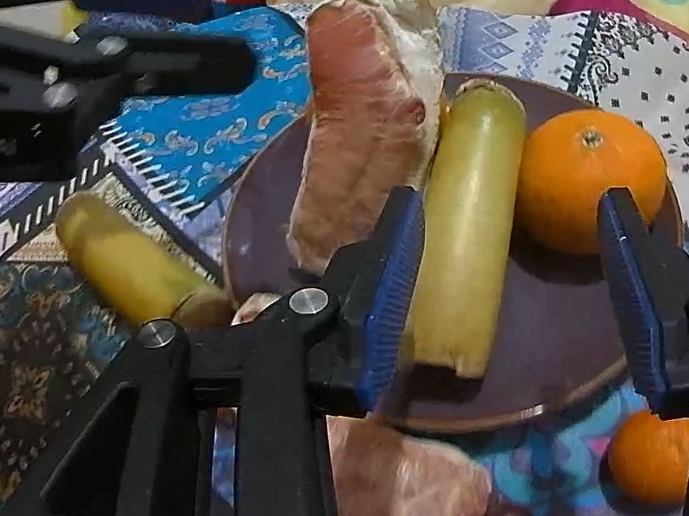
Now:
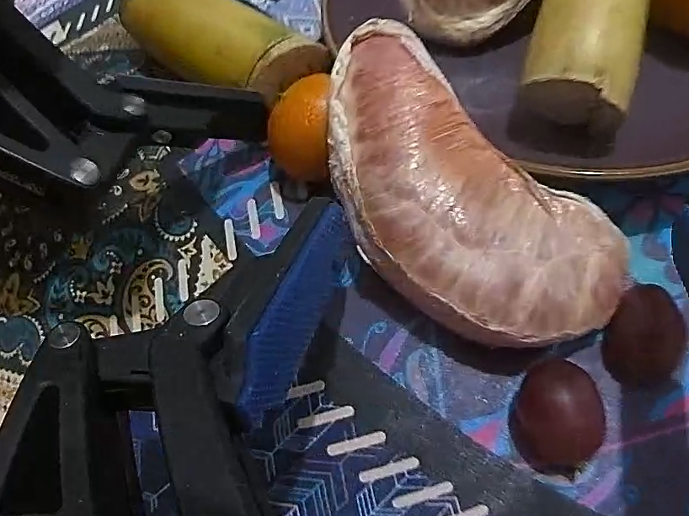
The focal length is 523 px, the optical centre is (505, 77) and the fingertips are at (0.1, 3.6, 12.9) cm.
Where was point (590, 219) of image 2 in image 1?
[449, 464]
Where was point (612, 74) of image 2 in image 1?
[466, 352]
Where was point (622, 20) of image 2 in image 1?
[475, 288]
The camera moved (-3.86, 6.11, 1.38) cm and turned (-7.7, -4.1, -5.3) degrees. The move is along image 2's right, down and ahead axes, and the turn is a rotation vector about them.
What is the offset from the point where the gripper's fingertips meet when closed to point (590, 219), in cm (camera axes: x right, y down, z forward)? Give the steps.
Same point in image 1: (449, 464)
Lens distortion: too large to triangulate
Estimated depth ≈ 12.6 cm
Right of the camera = (x - centre x) * depth / focal length = (590 - 505) * 12.6 / 523 = 2.0 cm
Down from the camera = (y - centre y) * depth / focal length = (219 - 77) * 12.6 / 523 = 3.4 cm
From the fingertips = (right, down, depth) - fingertips = (2.0, 3.4, 12.6) - (0.1, 3.6, 12.9) = (1.9, -0.2, -0.3) cm
Would closing now pinch that exact spot? maybe
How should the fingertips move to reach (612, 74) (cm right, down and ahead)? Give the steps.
Same point in image 1: (466, 352)
Lens distortion: too large to triangulate
Estimated depth ≈ 13.8 cm
Right of the camera = (x - centre x) * depth / focal length = (612 - 505) * 13.8 / 523 = 2.8 cm
Down from the camera = (y - centre y) * depth / focal length = (74 - 77) * 13.8 / 523 = -0.1 cm
From the fingertips = (right, down, depth) - fingertips = (2.8, -0.1, 13.8) - (0.1, 3.6, 12.9) = (2.7, -3.7, 0.9) cm
Would closing now pinch that exact spot? no
